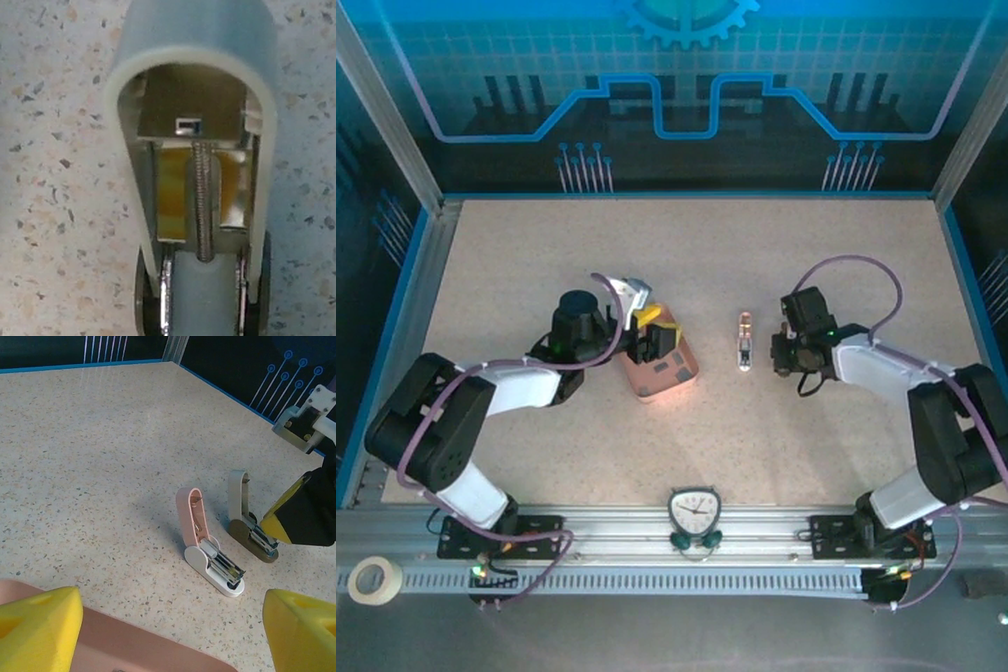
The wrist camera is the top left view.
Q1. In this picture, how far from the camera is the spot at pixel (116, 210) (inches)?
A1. 5.0

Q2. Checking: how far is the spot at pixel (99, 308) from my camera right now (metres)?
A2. 0.126

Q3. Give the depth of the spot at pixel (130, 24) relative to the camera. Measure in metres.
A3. 0.063

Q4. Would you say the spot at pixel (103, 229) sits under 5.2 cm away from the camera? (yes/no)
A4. no

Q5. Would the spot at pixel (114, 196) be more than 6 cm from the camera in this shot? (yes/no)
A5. yes

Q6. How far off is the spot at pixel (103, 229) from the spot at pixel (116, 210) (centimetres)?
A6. 0.6

